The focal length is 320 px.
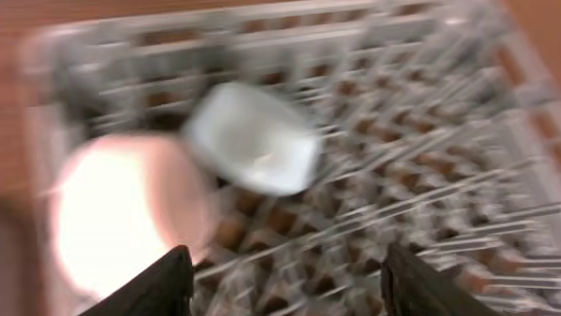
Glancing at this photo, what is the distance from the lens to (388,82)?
0.399 meters

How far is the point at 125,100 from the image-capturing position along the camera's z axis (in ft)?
1.051

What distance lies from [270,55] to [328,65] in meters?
0.078

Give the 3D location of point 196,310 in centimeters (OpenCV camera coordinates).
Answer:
(-7.4, 13.4, 27.8)

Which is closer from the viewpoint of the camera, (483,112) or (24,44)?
(24,44)

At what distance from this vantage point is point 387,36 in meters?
0.398

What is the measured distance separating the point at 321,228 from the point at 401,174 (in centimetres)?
11.8

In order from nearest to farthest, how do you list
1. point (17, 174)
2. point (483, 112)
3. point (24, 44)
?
point (17, 174) < point (24, 44) < point (483, 112)

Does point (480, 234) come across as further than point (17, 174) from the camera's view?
Yes

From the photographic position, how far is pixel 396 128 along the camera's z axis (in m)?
0.382

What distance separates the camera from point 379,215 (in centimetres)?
34.4

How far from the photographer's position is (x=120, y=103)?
319 mm

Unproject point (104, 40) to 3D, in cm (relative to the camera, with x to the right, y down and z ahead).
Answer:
(-14.9, -9.9, 26.4)

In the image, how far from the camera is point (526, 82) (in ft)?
1.179

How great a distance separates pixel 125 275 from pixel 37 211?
0.537 feet

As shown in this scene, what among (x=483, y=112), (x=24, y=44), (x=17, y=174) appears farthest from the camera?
(x=483, y=112)

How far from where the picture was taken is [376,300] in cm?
31.6

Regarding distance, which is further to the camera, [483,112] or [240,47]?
[483,112]

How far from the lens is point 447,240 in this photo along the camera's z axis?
346mm

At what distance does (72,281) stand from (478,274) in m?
0.379

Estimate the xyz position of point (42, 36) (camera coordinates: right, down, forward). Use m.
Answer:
(-0.186, -0.095, 0.244)

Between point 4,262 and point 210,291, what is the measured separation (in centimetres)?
17.6

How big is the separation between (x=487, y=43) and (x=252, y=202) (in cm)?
35.3
